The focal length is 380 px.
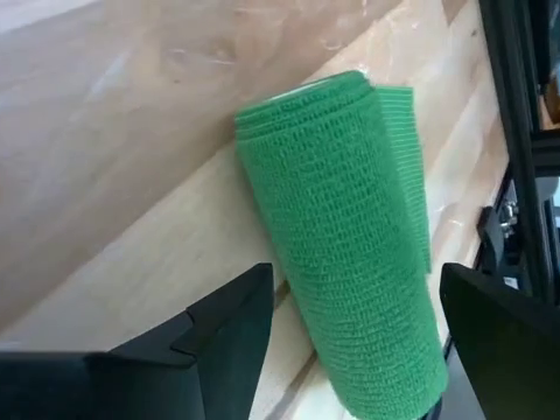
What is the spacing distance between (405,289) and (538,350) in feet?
0.200

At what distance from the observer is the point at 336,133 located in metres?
0.105

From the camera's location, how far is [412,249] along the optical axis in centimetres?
12.4

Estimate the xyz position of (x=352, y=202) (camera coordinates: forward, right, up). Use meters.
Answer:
(0.110, 0.022, 0.002)

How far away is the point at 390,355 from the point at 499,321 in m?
0.057

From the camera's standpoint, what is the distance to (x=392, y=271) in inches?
4.61

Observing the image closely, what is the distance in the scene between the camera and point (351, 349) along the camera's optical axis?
0.123m

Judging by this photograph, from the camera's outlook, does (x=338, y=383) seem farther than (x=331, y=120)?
Yes

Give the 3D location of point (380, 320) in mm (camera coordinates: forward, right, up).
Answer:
(119, 33, -35)

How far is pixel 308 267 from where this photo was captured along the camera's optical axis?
0.119m

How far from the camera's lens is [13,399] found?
3.9 cm

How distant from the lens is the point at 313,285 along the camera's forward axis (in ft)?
0.395

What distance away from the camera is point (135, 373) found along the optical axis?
44mm

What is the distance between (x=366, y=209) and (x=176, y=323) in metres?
0.064

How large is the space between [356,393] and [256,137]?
0.093 m

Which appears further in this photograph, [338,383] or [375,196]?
[338,383]

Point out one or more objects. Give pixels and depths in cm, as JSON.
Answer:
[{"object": "roll", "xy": [343, 233], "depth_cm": 11.2}]

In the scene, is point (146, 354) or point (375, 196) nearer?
point (146, 354)
